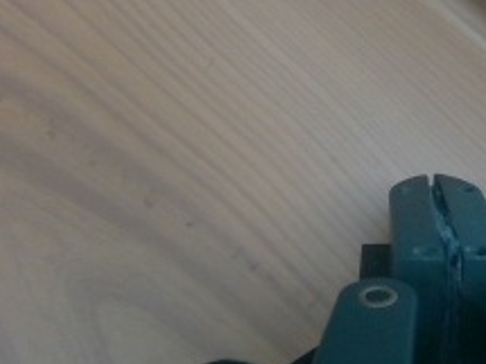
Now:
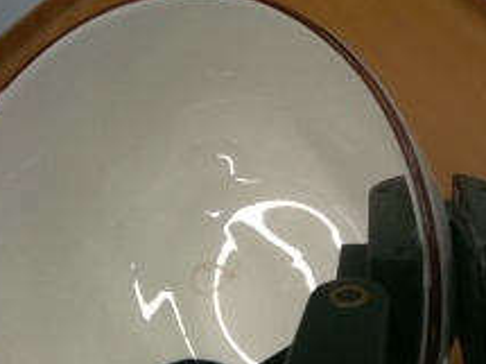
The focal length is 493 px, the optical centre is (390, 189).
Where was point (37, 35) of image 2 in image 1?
out of view
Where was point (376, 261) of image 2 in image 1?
on the gripper
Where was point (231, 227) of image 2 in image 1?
out of view
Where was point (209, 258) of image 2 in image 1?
out of view
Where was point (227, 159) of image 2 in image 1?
out of view
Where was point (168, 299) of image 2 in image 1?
out of view
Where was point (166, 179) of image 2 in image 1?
out of view
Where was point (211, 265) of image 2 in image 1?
out of view
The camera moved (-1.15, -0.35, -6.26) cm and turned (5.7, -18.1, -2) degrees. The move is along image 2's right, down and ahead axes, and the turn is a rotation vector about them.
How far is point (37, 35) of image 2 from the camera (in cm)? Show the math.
In image 1: out of view, so can't triangulate
Estimated depth ≈ 28.1 cm
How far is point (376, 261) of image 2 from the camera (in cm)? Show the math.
In image 1: it moves with the camera, so can't triangulate
Estimated depth ≈ 7.4 cm
